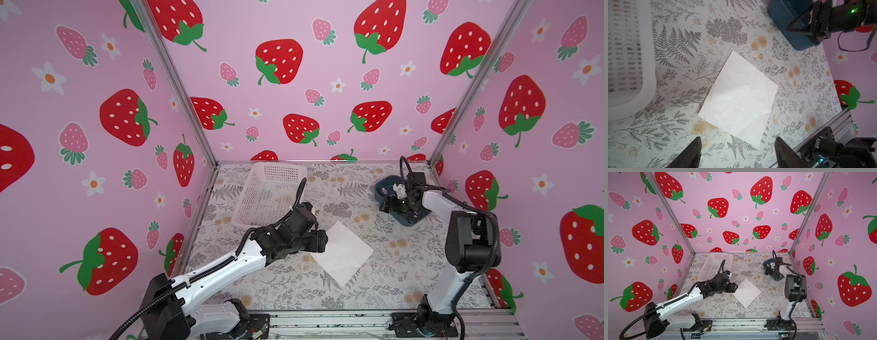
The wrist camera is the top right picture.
- How far the fingers are from the white perforated basket at 629,58?
A. 74.7 cm
B. 44.4 cm
C. 15.7 cm
D. 26.4 cm
- D.
- What's the range from the camera to the napkin at 739,99?
A. 14.1 cm
B. 27.1 cm
- B.
- How far do I shift left or right to line up with the napkin at 739,99?
- 0.4 cm to the right
